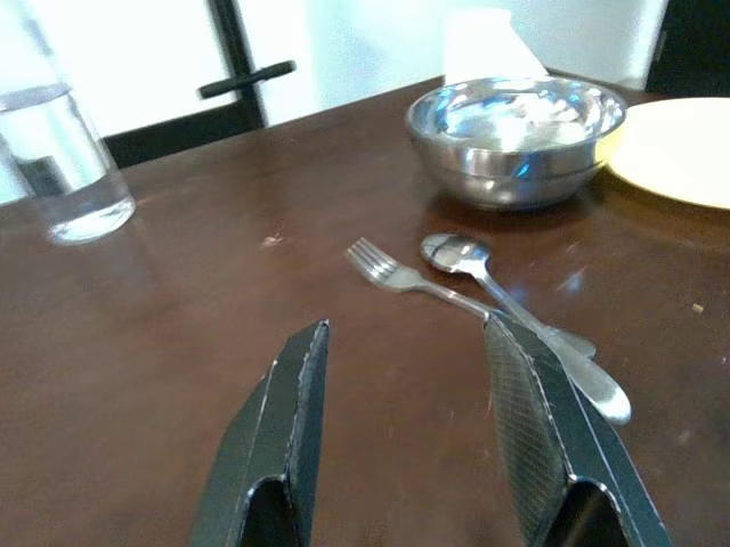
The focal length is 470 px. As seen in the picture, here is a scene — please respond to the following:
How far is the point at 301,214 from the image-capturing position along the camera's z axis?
0.42m

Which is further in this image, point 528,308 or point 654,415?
point 528,308

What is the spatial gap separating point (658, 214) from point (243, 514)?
14.99 inches

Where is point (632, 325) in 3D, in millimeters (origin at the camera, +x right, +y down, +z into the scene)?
(154, 31, 269)

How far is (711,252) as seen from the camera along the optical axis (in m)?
0.31

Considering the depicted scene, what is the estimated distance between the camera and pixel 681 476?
7.68 inches

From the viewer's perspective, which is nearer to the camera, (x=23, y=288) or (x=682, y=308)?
(x=682, y=308)

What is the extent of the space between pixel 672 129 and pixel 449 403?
0.38 metres

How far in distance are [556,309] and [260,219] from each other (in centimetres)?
26.5

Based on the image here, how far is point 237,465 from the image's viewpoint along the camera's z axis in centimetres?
6.7

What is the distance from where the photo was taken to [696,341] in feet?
0.83

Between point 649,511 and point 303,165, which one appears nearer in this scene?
point 649,511

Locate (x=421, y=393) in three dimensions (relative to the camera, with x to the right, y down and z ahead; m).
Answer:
(0.029, 0.065, 0.251)

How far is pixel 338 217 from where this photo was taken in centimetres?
41.0

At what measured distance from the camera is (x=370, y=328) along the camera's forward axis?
0.30 meters

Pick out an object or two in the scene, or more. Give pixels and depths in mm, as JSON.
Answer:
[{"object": "fork", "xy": [411, 279], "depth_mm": 325}]

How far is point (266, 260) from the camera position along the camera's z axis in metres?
0.37

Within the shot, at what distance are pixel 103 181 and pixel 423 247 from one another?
300 millimetres
